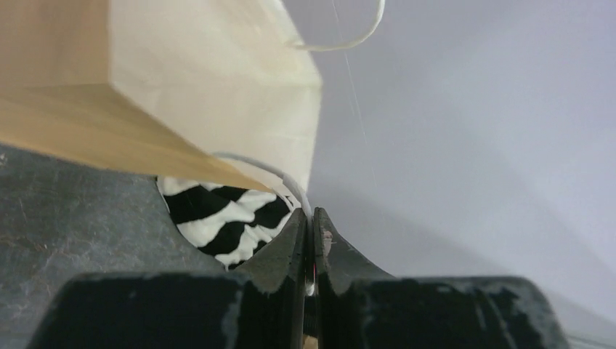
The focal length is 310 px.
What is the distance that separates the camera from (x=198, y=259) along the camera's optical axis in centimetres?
54.8

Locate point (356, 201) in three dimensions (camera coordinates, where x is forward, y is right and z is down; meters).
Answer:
(0.734, 0.101, 0.061)

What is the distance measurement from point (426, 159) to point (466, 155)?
0.067 m

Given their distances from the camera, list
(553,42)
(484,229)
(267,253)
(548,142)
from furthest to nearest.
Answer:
(484,229)
(548,142)
(553,42)
(267,253)

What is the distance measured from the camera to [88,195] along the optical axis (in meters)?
0.382

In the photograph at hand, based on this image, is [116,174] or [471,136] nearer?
[116,174]

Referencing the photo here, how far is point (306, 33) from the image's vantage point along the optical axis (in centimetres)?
46.6

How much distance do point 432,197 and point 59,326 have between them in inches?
26.09

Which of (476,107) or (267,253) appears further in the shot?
(476,107)

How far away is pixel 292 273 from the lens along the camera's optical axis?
7.8 centimetres

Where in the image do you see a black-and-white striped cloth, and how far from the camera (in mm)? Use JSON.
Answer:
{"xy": [218, 215], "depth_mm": 494}

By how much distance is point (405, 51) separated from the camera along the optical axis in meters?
0.438

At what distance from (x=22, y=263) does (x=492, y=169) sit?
0.658m

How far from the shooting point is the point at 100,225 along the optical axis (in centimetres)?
39.7

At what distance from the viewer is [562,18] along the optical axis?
352 mm

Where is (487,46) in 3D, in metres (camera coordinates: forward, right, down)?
(0.399, 0.223, -0.166)

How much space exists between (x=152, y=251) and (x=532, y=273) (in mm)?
785

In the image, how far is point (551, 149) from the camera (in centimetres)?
47.1

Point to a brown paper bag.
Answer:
(181,87)
